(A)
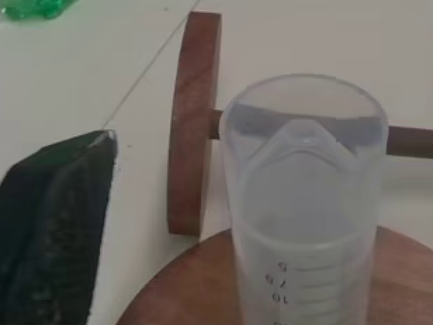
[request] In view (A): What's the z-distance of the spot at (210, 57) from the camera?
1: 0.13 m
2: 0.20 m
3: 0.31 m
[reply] 2
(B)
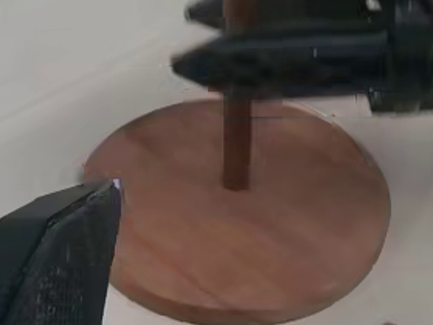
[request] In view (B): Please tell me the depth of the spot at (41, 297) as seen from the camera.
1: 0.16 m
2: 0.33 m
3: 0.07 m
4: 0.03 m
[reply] 3
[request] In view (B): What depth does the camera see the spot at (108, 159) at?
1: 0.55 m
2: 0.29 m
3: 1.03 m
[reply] 2
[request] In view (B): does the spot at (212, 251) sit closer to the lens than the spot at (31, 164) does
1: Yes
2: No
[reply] 1
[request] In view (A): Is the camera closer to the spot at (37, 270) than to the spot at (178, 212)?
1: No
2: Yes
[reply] 2
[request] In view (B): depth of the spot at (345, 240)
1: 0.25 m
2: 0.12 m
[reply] 1
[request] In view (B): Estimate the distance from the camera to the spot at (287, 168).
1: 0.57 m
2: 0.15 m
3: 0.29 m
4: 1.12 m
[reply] 3
